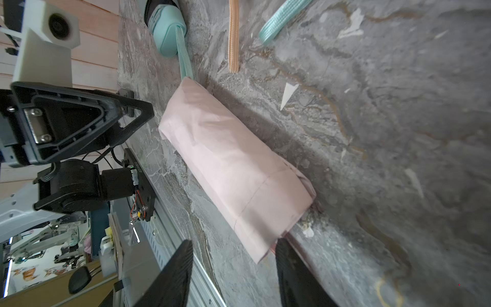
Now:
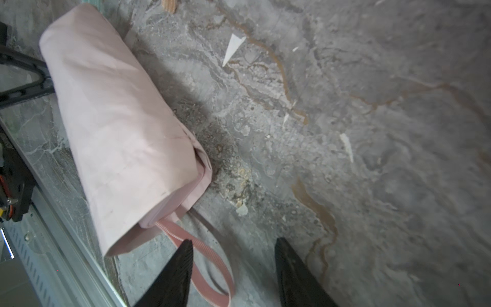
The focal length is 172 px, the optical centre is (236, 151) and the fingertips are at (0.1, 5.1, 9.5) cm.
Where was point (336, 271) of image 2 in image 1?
[414, 305]
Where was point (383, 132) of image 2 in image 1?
[460, 168]
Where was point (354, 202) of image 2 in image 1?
[430, 238]
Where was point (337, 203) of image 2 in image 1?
[408, 237]
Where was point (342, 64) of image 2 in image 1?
[400, 101]
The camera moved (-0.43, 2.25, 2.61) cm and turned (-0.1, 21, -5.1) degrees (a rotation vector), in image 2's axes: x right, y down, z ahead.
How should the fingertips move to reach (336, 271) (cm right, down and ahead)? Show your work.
Match in image 1: (414, 305)
Lens distortion: small
With the camera's turn undone = (414, 305) rotated by (0.1, -21, 5.1) degrees = (306, 279)
Shift in x = 306 - 336 = -30 px
Pixels from centre = 306 - 236 = 70 px
Depth = (focal length * move right - pixels from centre * move ahead) / shift = (172 * (-0.43) - 70 * 2.61) / (-30) = (-73.96 - 182.7) / (-30) = -256.66 / (-30) = 8.6 cm
Right of the camera ~ 5.0 cm
Down from the camera ~ 5.6 cm
Offset = (right, down, depth) - fingertips = (5.0, 5.6, 8.6) - (0.1, 5.1, 9.5) = (4.9, 0.5, -0.9) cm
Between the fingers? maybe
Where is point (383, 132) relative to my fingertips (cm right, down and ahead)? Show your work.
Match in image 1: (460, 168)
Lens distortion: small
With the camera's turn undone = (460, 168) rotated by (0.1, -21, 5.1) degrees = (340, 175)
Shift in x = 340 - 383 = -43 px
Pixels from centre = 340 - 236 = 104 px
Depth = (focal length * move right - pixels from centre * move ahead) / shift = (172 * (-0.43) - 104 * 2.61) / (-43) = (-73.96 - 271.44) / (-43) = -345.4 / (-43) = 8.0 cm
Right of the camera = (x - centre x) * depth / focal length = (383 - 236) * 8.0 / 172 = 6.8 cm
Down from the camera = (y - centre y) * depth / focal length = (132 - 151) * 8.0 / 172 = -0.9 cm
Offset = (right, down, depth) - fingertips = (6.8, -0.9, 8.0) - (0.1, 5.1, 9.5) = (6.7, -6.0, -1.5) cm
Between the fingers? no
